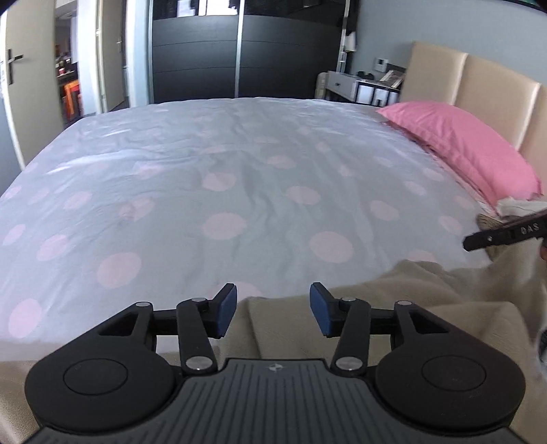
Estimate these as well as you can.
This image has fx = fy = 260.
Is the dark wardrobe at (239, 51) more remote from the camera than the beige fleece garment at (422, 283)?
yes
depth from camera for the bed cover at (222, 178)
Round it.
about 52 cm
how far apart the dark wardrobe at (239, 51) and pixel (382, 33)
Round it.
about 117 cm
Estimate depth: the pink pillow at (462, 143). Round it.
about 69 cm
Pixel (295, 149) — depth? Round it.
about 67 cm
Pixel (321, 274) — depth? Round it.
about 35 cm
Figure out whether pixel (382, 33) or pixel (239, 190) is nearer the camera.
pixel (239, 190)
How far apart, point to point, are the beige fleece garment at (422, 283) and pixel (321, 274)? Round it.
about 14 cm
